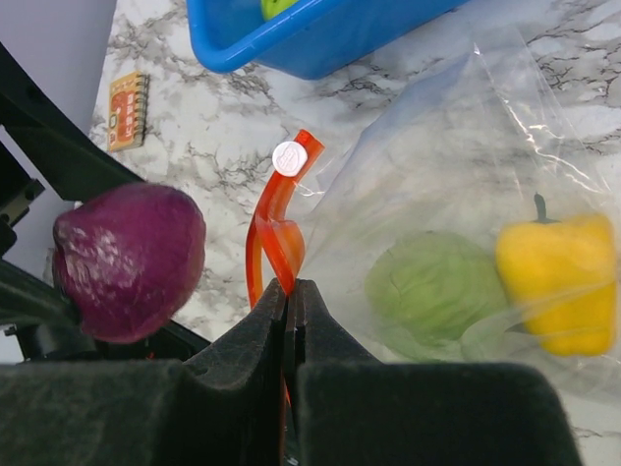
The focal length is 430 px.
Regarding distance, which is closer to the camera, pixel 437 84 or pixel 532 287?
pixel 532 287

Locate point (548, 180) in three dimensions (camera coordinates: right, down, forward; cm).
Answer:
(17.6, -3.9, 31.3)

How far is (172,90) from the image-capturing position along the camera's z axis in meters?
0.566

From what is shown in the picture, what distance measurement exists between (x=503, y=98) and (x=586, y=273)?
0.507 feet

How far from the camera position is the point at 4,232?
0.225 meters

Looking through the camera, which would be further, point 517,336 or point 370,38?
point 370,38

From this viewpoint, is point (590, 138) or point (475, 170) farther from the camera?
point (475, 170)

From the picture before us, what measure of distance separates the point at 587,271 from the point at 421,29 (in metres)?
0.248

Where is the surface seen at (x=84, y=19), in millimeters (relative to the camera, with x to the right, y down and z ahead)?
(-355, -337, 667)

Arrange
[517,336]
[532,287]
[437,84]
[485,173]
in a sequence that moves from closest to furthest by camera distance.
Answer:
[532,287] < [517,336] < [485,173] < [437,84]

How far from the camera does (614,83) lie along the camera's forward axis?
29.4cm

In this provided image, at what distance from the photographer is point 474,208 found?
341 mm

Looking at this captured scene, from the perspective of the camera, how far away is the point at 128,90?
0.606 m

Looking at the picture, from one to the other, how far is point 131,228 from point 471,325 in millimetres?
221

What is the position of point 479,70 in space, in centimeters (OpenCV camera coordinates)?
(13.8, -13.3, 34.6)

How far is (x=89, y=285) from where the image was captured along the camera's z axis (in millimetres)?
172

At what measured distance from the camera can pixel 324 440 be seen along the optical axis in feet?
0.099

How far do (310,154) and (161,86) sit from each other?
0.472 metres

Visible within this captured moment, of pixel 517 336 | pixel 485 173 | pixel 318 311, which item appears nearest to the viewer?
pixel 318 311

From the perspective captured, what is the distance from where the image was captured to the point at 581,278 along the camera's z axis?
0.830 ft

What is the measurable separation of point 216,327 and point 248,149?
20.7cm

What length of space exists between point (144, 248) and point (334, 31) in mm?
251

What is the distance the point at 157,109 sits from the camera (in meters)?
0.581
